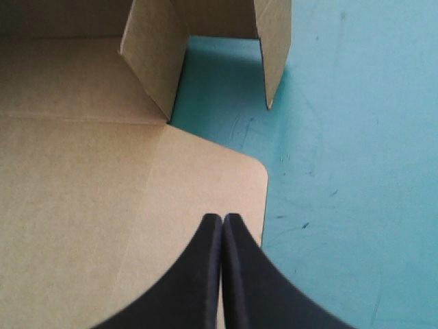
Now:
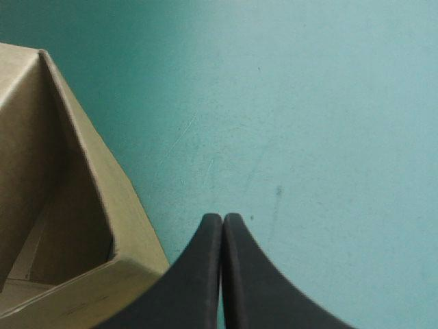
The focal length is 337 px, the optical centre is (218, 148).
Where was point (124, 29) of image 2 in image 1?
out of view
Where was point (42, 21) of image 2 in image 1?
out of view
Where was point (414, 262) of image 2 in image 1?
out of view
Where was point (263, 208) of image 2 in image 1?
[330, 25]
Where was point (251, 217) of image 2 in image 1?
[319, 33]
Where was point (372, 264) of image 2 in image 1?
out of view
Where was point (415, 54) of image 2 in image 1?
out of view
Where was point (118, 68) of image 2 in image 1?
out of view
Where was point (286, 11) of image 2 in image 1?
out of view
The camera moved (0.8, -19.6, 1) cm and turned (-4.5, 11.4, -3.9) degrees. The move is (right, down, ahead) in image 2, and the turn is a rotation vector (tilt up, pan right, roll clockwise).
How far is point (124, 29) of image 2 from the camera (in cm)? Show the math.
Match in image 1: out of view, so can't triangulate
Depth by eye ≈ 40.8 cm
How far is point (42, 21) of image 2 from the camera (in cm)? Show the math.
Match in image 1: out of view, so can't triangulate
Depth by eye ≈ 40.6 cm
